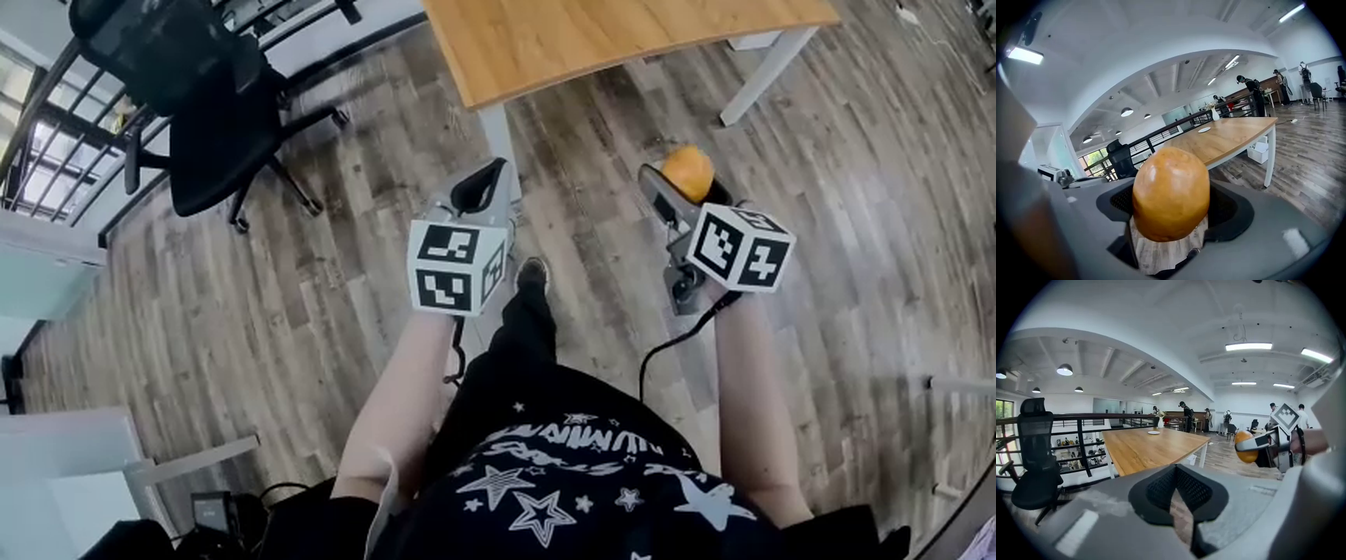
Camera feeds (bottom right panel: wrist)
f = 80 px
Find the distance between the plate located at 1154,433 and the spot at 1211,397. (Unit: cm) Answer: 457.0 cm
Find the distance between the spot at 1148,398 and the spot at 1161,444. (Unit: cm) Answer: 730.3 cm
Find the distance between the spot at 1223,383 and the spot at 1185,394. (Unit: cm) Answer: 280.1 cm
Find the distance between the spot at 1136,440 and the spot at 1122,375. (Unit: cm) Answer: 638.3 cm
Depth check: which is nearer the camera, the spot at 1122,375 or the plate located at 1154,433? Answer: the plate located at 1154,433
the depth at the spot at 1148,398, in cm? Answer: 729.3 cm
